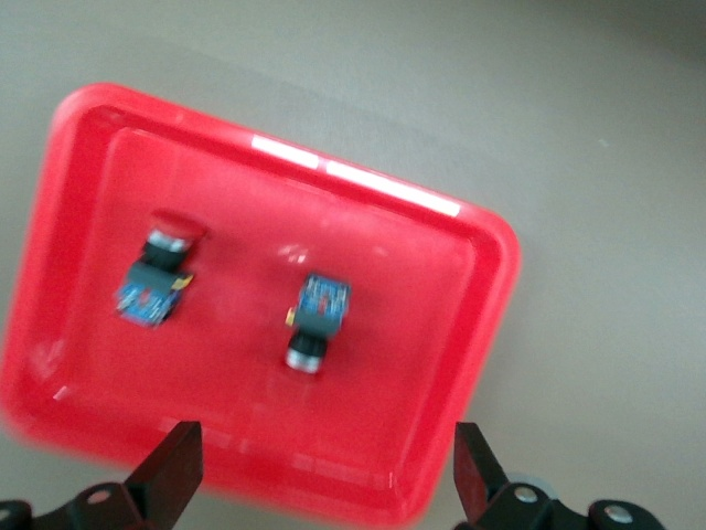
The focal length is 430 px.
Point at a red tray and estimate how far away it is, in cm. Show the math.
Location: (419, 276)
Endpoints: (25, 247), (471, 395)
Span in the image = √((471 - 25)² + (395 - 247)²) = 470 px
Physical span ≈ 33.2 cm
Distance = focal length × physical span / span in the image = 430 × 33.2 / 470 = 30.4 cm
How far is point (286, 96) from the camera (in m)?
0.306
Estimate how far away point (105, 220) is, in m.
0.314
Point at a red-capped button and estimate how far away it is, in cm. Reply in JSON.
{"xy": [160, 276], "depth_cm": 29.1}
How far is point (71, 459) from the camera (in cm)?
34.4
